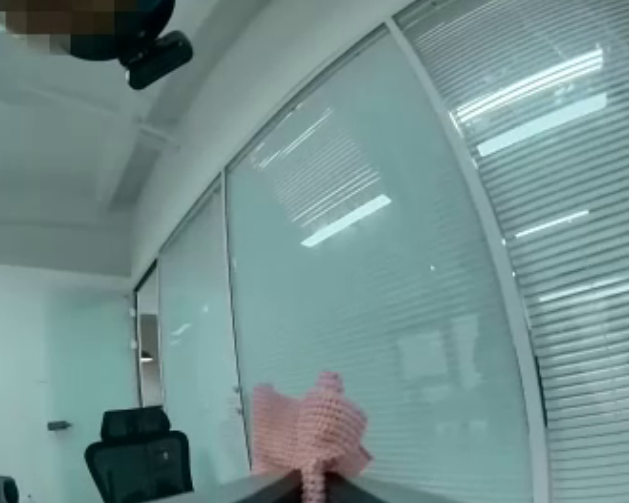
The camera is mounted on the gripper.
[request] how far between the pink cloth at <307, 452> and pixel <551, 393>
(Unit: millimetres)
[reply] They're about 651 millimetres apart.
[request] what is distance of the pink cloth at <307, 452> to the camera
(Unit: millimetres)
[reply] I'd estimate 88 millimetres.
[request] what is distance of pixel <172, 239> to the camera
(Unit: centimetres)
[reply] It's about 213.6 centimetres away.
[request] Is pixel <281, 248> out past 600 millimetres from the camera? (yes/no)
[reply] yes
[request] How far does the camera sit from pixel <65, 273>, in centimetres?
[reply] I'd estimate 235.9 centimetres.
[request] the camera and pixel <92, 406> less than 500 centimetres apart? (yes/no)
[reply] yes
